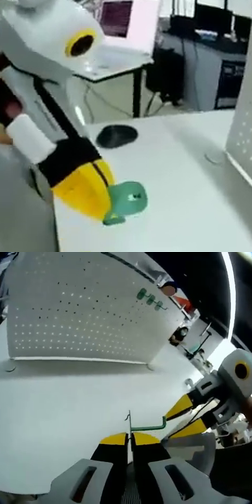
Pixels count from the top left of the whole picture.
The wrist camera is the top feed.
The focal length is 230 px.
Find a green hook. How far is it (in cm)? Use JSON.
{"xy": [128, 201], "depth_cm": 16.2}
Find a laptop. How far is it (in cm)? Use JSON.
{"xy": [127, 23], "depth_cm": 76.5}
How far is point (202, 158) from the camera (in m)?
0.488
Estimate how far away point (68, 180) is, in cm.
14.7
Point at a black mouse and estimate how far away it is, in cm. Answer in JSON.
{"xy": [116, 134], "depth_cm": 53.4}
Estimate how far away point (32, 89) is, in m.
0.157
